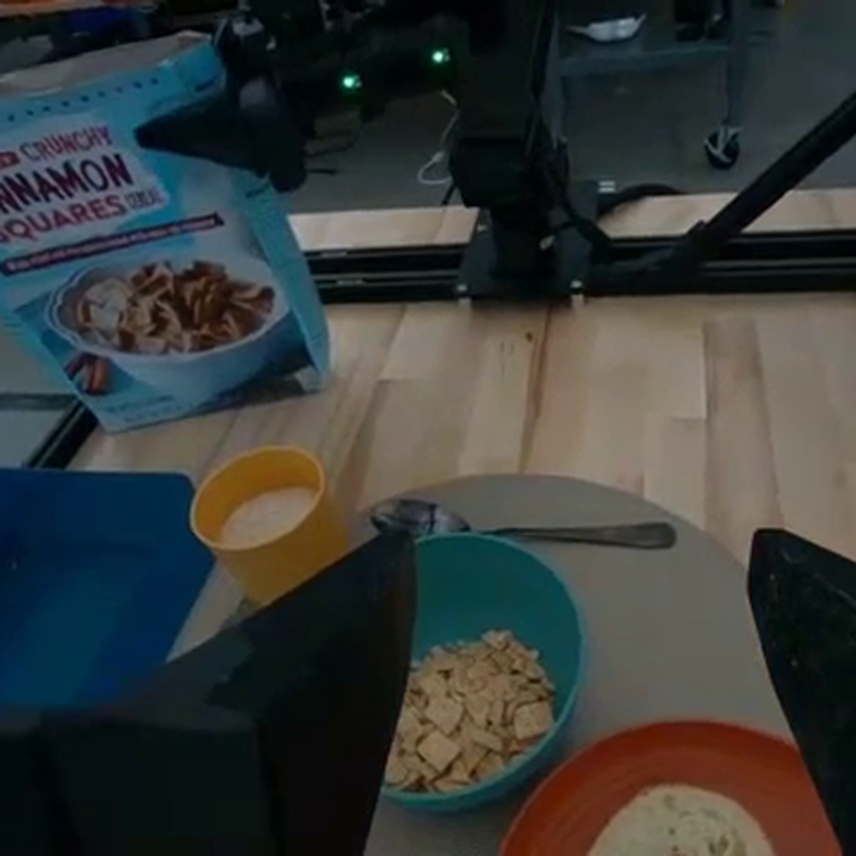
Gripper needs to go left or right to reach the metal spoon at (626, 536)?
Easy: right.
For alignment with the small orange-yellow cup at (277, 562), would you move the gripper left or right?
Pretty sure it's left.
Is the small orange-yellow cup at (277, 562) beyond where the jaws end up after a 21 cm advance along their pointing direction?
Yes.
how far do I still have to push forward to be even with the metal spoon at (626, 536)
Approx. 37.1 cm.
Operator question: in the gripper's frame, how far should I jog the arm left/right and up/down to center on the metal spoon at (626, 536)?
The gripper should go 5.8 cm right and 18.7 cm down.
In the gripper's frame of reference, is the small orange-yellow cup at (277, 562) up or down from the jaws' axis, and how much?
Shift 16.4 cm down.
